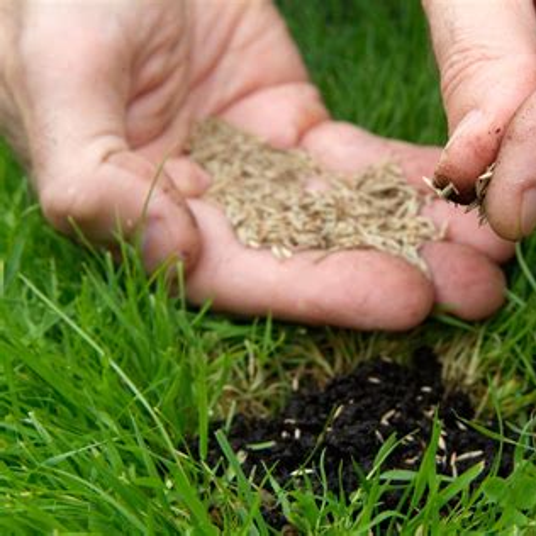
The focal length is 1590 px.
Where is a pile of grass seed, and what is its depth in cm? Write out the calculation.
Location: (307, 199)
Edges: (190, 156), (438, 238)
Apparent span = sqrt((438 - 190)^2 + (238 - 156)^2) = 261 px
Real span ≈ 6.0 cm
Depth = focal length * real span / apparent span = 1590 * 6.0 / 261 = 36.6 cm
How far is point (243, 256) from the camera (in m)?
0.35
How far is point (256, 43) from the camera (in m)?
0.42
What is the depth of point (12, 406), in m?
0.29
